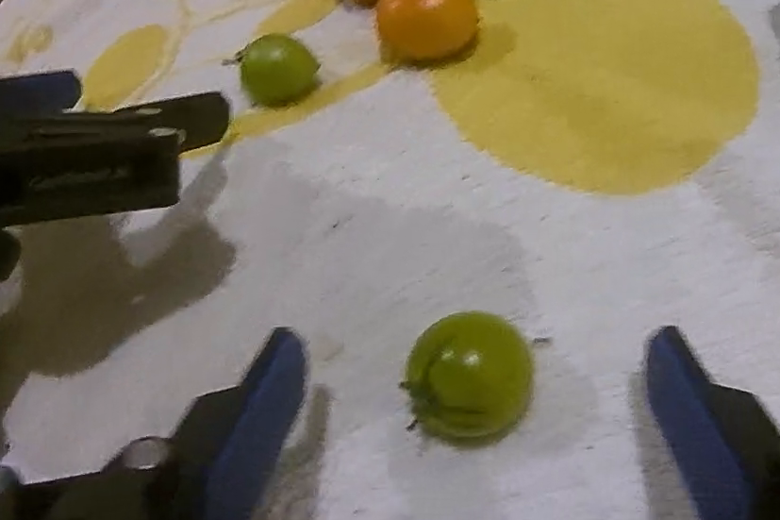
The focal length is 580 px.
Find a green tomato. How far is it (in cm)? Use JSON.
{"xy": [469, 372], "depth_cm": 11.8}
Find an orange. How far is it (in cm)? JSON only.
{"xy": [427, 14], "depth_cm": 21.6}
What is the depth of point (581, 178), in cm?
17.9
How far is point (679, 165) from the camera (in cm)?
17.5
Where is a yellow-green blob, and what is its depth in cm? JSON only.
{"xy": [605, 78], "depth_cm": 20.9}
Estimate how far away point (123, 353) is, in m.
0.153
